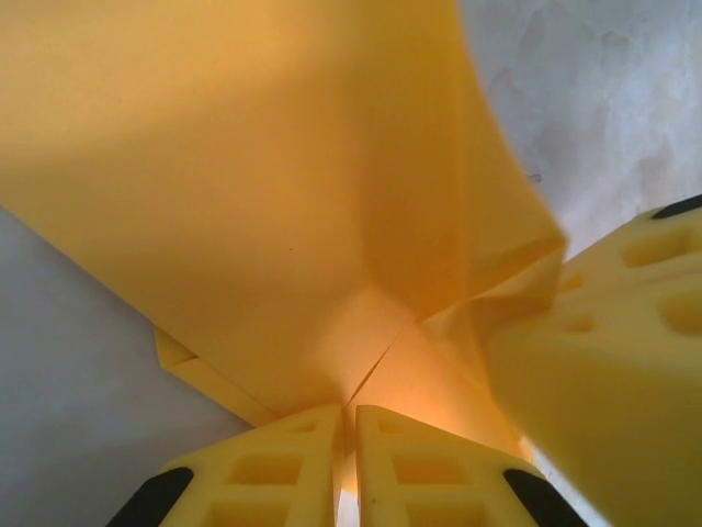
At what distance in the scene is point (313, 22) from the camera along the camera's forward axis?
84mm

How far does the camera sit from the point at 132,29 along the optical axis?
0.066m

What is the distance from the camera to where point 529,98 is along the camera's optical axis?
125 millimetres

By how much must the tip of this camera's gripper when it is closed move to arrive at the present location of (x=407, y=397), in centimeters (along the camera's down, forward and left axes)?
(-0.3, 1.0, -1.4)

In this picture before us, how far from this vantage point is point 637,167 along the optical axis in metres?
0.164

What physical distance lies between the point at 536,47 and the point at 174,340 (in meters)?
0.126

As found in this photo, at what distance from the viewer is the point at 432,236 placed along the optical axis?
10.7 cm

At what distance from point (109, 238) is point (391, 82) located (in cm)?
6.7

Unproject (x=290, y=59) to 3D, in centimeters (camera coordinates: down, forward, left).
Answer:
(-3.9, 8.1, 1.0)

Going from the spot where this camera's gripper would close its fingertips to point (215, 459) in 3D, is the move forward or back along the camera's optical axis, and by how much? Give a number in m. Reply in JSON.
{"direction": "back", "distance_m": 0.027}

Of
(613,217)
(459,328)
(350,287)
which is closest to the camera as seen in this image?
(350,287)

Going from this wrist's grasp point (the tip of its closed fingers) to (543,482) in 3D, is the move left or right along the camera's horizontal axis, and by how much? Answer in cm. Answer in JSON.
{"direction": "right", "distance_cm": 2.7}

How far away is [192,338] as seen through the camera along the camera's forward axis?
7.5 cm

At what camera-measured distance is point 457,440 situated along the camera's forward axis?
7.3 centimetres

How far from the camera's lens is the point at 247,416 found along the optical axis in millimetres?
82

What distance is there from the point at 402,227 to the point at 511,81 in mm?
57

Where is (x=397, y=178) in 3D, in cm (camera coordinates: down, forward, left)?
(-2.0, 9.9, -1.2)

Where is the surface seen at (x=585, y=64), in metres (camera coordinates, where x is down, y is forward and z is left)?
(-0.066, 0.139, -0.079)

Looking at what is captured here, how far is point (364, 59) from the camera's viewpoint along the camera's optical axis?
0.301 feet

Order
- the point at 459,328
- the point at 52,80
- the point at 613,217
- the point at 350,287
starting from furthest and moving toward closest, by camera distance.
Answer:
the point at 613,217
the point at 459,328
the point at 350,287
the point at 52,80

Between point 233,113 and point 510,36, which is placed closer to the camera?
point 233,113

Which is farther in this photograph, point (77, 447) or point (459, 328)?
point (459, 328)

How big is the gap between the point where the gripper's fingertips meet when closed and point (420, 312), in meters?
0.032

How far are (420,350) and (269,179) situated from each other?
56mm

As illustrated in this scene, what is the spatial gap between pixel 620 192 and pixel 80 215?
0.170 m

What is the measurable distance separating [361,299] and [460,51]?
6.8 centimetres

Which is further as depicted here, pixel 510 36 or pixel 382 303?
pixel 510 36
